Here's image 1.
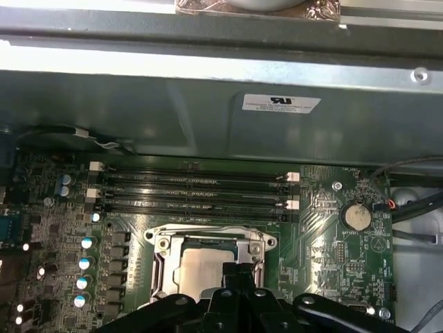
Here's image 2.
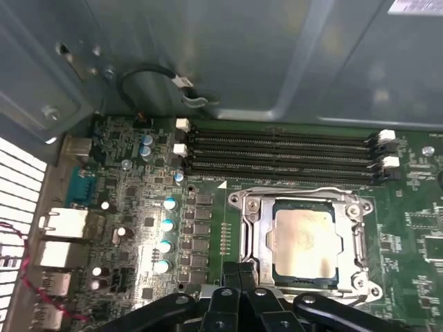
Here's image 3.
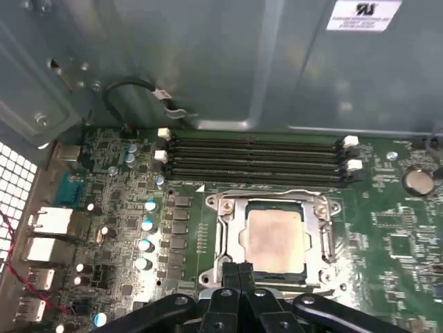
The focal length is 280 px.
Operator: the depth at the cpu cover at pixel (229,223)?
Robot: 19.9 centimeters.
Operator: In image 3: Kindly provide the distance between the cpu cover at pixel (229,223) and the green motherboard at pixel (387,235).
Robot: Best guess: 11.6 centimeters.
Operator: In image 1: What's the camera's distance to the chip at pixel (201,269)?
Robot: Maybe 20.1 centimeters.
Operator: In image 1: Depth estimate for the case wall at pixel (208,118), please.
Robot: 13.6 centimeters.
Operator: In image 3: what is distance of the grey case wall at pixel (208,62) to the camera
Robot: It's about 17.2 centimeters away.
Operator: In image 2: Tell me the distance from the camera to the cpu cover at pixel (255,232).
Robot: Roughly 18.4 centimeters from the viewpoint.
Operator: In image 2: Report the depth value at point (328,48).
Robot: About 14.2 centimeters.
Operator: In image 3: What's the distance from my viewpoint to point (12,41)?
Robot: Approximately 12.7 centimeters.
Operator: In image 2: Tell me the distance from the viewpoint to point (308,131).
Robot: Point (308,131) sits about 21.3 centimeters away.
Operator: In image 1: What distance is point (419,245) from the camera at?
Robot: Looks like 22.7 centimeters.
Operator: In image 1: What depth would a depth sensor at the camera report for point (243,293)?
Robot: I'd say 11.9 centimeters.
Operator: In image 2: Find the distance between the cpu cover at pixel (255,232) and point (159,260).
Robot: Just about 6.5 centimeters.
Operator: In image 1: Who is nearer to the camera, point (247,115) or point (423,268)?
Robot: Point (247,115).
